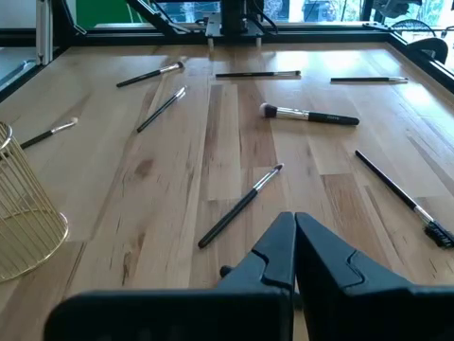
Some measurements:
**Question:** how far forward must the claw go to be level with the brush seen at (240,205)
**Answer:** Looks like 6.9 inches.

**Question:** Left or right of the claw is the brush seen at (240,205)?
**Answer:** That's left.

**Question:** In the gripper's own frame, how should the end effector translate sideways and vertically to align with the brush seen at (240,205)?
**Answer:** Move 1.5 inches left and 3.3 inches down.

